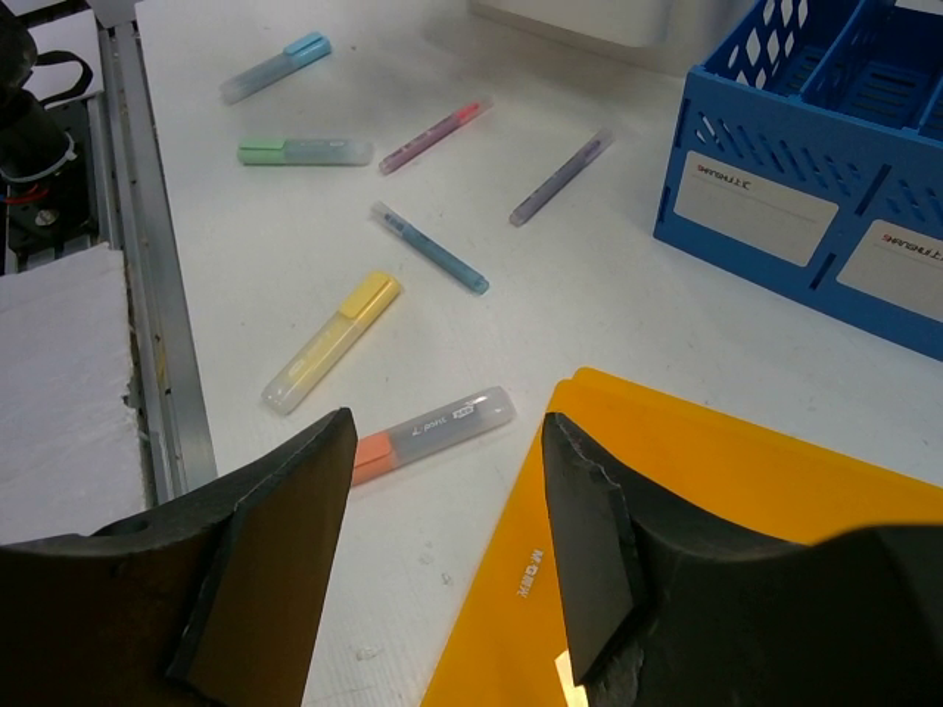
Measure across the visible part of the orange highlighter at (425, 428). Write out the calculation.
True size ≈ 2.3 cm
Edges: (421, 417), (435, 451)
Size in pixels = sqrt((435 - 421)^2 + (451 - 417)^2) = 37 px
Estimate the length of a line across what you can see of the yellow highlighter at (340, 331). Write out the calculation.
True size ≈ 11.7 cm
Edges: (271, 407), (391, 276)
Size in pixels = sqrt((391 - 271)^2 + (407 - 276)^2) = 178 px
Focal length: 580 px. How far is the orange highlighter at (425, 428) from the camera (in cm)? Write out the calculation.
Depth = focal length * true size / size in pixels = 580 * 2.3 / 37 = 36.1 cm
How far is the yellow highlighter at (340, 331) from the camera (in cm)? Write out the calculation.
Depth = focal length * true size / size in pixels = 580 * 11.7 / 178 = 38.1 cm
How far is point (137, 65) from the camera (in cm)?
62.7
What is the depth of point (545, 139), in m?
0.476
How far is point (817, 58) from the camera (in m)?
0.461
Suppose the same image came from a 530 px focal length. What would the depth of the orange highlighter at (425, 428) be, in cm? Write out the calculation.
Depth = focal length * true size / size in pixels = 530 * 2.3 / 37 = 32.9 cm
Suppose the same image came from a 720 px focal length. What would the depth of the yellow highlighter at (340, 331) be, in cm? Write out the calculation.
Depth = focal length * true size / size in pixels = 720 * 11.7 / 178 = 47.3 cm
